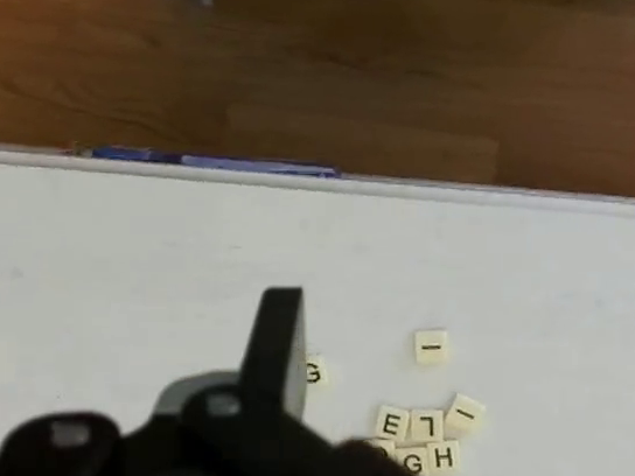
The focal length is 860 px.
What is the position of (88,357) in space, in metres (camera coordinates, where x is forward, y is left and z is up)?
(0.530, 0.137, -0.072)

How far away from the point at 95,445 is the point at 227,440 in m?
0.02

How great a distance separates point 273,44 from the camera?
112.4 centimetres

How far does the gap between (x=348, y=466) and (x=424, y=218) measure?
0.39 metres

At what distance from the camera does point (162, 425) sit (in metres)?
0.12

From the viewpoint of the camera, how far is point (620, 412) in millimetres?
480

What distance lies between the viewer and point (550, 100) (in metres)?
1.07

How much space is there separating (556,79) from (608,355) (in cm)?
65.9

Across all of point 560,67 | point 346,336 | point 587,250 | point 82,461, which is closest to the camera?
point 82,461

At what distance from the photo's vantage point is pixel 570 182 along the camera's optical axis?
3.543 feet

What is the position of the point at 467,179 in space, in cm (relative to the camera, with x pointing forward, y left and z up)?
(110.2, -19.6, 7.7)

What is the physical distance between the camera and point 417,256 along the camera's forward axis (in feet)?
1.60

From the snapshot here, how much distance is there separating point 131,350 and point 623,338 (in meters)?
0.29

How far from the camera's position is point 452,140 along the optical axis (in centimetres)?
109.9

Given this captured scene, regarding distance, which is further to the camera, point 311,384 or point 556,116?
point 556,116

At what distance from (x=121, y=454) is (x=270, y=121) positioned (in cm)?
104.5

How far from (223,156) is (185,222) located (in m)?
0.66

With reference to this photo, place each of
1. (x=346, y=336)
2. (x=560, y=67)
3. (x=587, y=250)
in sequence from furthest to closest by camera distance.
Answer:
(x=560, y=67), (x=346, y=336), (x=587, y=250)

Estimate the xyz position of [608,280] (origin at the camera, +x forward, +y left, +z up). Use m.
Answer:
(0.471, -0.164, -0.024)

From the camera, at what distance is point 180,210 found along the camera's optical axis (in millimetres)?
507

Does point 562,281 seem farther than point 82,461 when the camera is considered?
Yes

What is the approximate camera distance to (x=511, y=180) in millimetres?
1092

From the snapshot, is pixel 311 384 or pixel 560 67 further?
pixel 560 67
